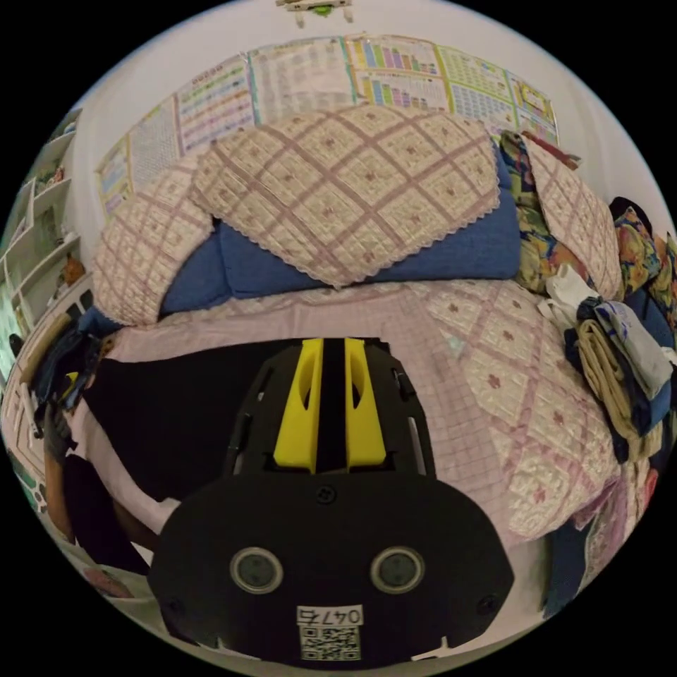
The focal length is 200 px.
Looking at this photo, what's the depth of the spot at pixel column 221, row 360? roughly 0.456 m
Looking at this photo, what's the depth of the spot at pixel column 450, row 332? roughly 0.472 m
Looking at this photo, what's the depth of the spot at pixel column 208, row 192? roughly 0.518 m
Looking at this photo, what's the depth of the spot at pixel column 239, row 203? roughly 0.524 m
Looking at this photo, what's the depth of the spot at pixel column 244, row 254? roughly 0.587 m
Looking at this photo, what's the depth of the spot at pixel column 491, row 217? roughly 0.477 m
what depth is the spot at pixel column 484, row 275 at roughly 0.589 m
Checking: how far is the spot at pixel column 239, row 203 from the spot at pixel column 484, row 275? roughly 0.904 m
